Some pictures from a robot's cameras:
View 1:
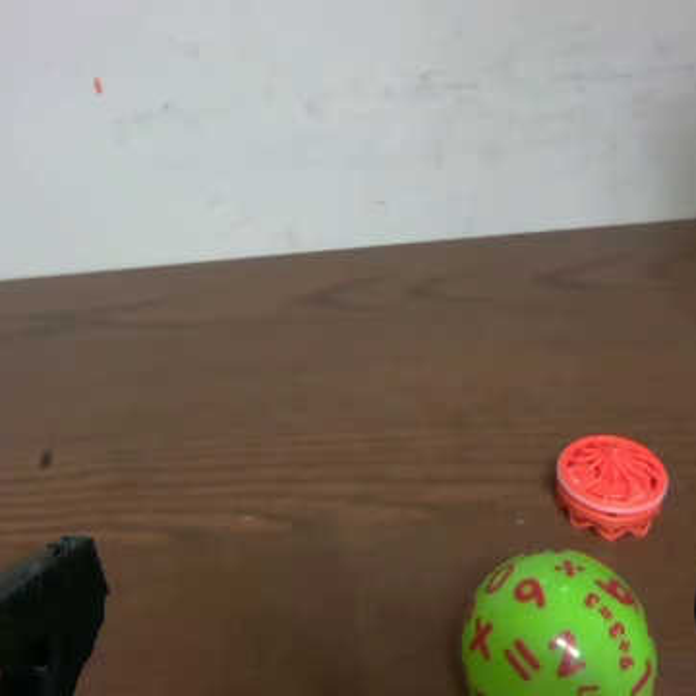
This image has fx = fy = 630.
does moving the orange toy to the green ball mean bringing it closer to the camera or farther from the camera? closer
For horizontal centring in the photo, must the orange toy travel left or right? left
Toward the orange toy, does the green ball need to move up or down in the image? up
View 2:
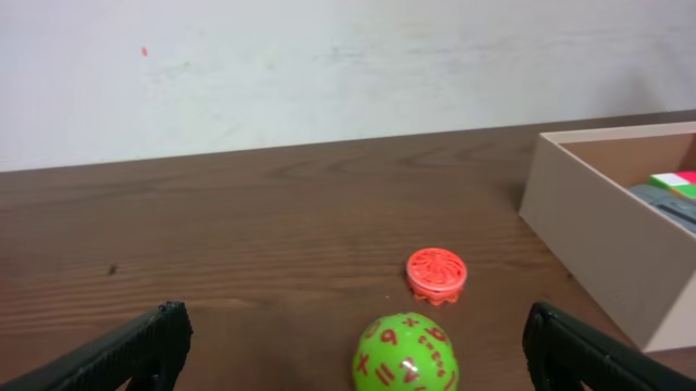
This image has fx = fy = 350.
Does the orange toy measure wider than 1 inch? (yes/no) yes
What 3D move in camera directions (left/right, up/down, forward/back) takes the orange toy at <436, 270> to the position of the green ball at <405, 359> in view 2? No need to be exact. 2 inches to the left, 1 inch down and 5 inches back
